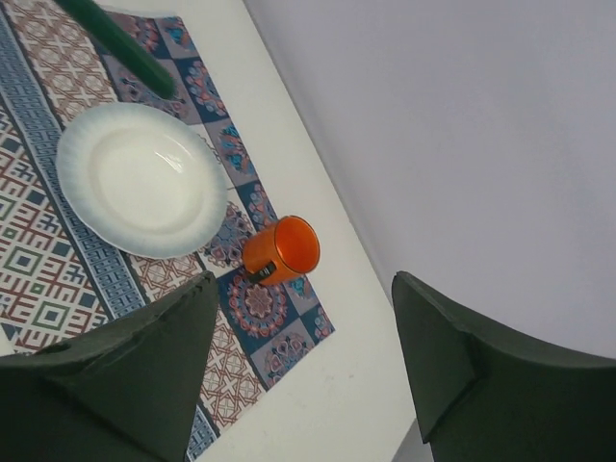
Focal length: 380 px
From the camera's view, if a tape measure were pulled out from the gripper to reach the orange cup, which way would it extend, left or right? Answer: left
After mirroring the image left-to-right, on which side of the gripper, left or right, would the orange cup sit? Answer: right
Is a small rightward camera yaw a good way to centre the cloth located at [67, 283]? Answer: no
